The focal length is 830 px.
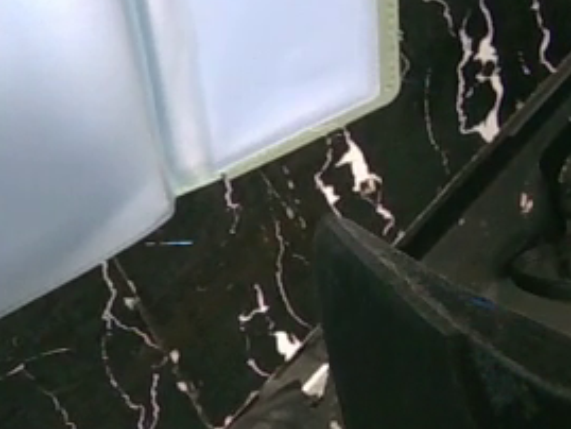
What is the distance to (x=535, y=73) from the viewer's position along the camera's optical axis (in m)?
0.309

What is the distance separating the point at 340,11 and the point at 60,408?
0.384 ft

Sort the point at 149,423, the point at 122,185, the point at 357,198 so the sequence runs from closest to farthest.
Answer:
the point at 122,185, the point at 149,423, the point at 357,198

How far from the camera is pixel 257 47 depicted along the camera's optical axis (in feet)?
0.630

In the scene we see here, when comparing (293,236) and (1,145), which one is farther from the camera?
(293,236)

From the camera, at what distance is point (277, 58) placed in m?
0.197

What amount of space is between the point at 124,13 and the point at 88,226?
45 millimetres

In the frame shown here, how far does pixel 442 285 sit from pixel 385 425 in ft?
0.064

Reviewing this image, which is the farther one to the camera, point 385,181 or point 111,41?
point 385,181

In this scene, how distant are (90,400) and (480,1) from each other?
16.9cm

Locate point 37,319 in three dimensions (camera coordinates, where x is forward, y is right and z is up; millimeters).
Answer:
(184, -56, -24)

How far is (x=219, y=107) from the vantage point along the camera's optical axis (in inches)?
7.48

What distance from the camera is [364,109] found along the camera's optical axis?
0.226 metres

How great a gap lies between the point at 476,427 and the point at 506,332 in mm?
15

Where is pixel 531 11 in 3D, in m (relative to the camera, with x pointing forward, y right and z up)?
(0.293, 0.081, 0.069)

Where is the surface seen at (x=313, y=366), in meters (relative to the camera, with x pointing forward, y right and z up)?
(0.275, 0.008, -0.048)

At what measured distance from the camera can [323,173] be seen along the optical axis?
241 mm

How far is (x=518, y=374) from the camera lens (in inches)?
3.32

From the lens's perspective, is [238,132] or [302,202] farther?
[302,202]

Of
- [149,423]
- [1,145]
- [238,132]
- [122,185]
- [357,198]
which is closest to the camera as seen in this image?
[1,145]

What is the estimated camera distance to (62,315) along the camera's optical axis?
0.189 metres

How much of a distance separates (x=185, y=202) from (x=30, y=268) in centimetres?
5.0

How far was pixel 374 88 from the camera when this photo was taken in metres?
0.221
